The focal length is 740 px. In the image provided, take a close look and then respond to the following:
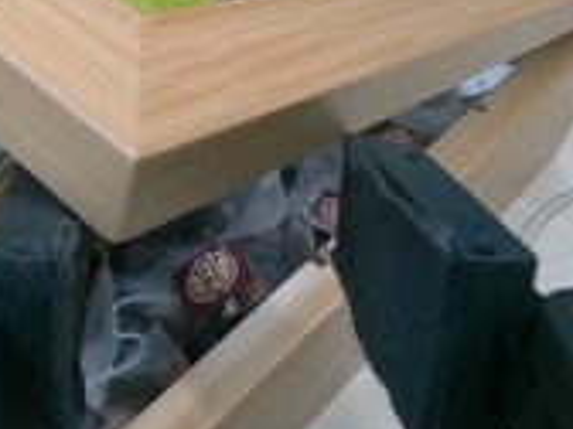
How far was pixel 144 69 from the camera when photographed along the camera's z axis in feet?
0.283

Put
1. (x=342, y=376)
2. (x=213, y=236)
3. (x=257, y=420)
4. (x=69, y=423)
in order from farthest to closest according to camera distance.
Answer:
(x=342, y=376)
(x=213, y=236)
(x=257, y=420)
(x=69, y=423)

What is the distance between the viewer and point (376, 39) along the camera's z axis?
0.125 metres

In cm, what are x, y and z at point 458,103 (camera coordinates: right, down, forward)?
(4.8, -3.2, 22.0)

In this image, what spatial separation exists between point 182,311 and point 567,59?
13.3cm

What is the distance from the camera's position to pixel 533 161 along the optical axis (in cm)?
26.9

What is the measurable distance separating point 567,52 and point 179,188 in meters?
0.178

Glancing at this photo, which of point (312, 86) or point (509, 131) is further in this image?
point (509, 131)

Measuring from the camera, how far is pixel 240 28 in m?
0.106

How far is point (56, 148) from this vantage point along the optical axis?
79 millimetres

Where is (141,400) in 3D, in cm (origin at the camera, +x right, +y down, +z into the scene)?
(-3.6, 4.6, 18.4)

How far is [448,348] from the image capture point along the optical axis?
7.8 cm

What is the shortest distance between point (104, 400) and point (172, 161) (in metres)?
0.119

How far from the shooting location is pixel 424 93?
0.487 feet

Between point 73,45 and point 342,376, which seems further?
point 342,376

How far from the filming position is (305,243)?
0.183 meters

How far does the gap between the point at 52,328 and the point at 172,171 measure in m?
0.021

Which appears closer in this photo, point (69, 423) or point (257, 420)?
point (69, 423)

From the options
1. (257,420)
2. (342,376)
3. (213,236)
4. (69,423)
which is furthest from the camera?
(342,376)

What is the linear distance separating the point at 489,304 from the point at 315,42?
51mm

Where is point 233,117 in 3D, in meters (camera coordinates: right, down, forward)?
(-0.006, -0.011, 0.085)

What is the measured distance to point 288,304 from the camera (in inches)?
6.51
